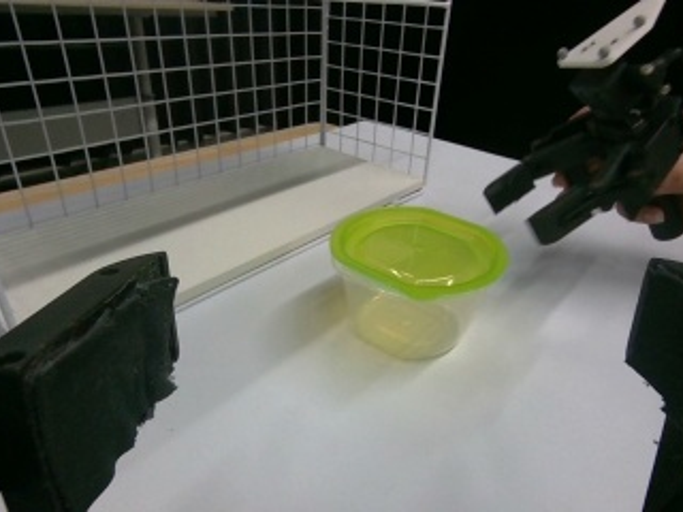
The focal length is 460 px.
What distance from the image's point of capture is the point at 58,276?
30.4cm

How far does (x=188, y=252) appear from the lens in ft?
1.12

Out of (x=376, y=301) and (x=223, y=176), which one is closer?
(x=376, y=301)

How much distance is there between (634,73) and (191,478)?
1.076ft

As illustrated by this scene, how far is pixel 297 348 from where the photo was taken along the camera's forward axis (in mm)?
281

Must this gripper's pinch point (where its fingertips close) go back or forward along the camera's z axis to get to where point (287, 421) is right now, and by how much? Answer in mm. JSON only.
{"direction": "forward", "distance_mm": 122}

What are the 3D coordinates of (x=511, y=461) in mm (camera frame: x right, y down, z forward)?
(82, 99, 219)

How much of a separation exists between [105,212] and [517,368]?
0.34 metres

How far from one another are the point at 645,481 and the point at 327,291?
21.3cm

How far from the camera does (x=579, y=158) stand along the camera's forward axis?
34.6 cm

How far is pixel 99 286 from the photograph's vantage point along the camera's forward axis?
7.7 centimetres

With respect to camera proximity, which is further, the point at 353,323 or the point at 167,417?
the point at 353,323

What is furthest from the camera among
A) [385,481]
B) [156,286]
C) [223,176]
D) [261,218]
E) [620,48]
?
[223,176]

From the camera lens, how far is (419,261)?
293 mm

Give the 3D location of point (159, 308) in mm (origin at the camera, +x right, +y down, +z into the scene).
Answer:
(-33, 10, 85)

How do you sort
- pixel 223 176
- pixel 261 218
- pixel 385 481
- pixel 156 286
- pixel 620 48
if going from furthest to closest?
1. pixel 223 176
2. pixel 261 218
3. pixel 620 48
4. pixel 385 481
5. pixel 156 286

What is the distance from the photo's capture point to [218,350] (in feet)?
0.91

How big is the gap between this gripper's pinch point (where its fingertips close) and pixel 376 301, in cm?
14.4

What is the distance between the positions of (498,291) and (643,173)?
0.409 ft

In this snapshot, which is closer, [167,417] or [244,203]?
[167,417]

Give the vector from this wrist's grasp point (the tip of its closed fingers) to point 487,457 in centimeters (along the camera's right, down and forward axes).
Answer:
(5.6, 9.1, 10.9)

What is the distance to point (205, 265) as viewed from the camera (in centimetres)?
32.9

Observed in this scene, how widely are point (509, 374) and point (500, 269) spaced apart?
66mm

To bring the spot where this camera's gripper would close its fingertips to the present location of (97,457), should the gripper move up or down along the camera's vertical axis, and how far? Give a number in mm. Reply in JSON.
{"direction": "down", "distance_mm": 23}

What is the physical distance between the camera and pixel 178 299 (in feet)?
0.98

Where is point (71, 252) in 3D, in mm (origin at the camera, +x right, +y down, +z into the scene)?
(-191, -2, 331)

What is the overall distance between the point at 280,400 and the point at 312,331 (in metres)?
0.06
